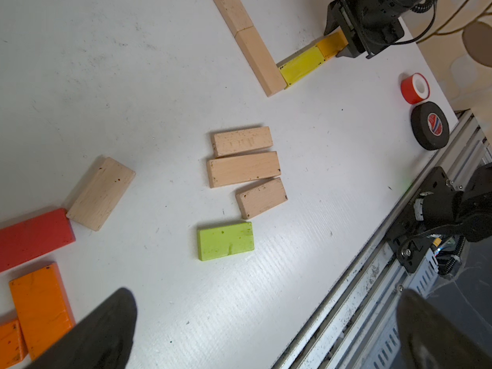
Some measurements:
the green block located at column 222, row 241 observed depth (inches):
11.0
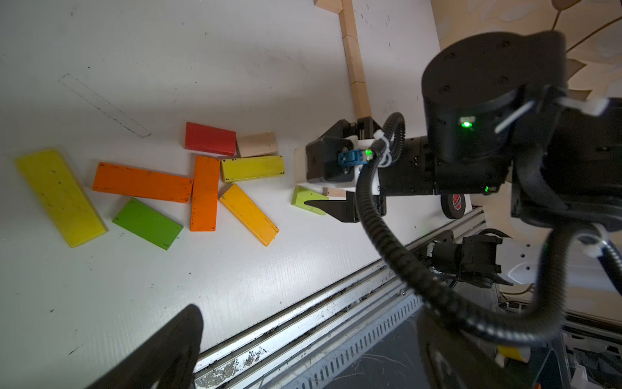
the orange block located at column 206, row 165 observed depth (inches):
10.8
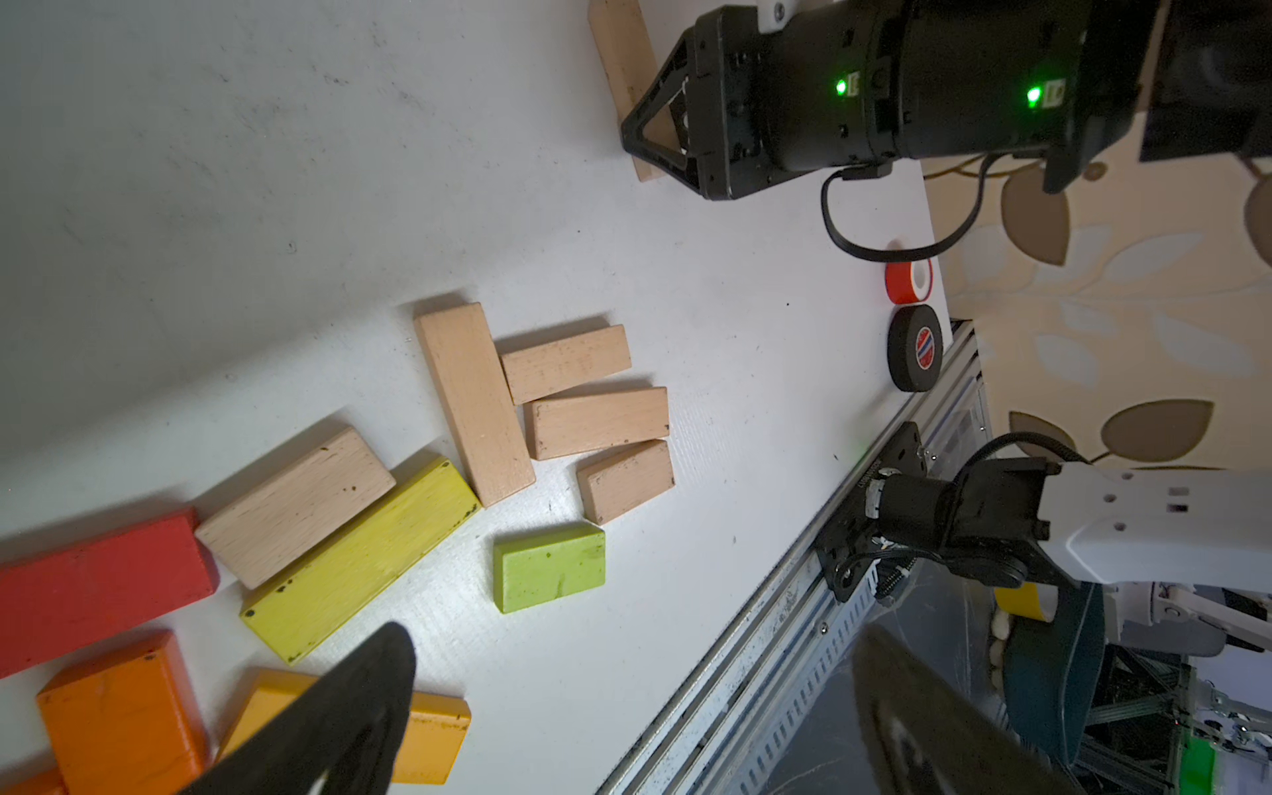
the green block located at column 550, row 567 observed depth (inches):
9.2
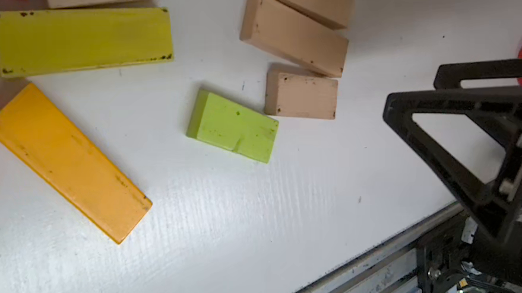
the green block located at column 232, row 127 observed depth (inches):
10.1
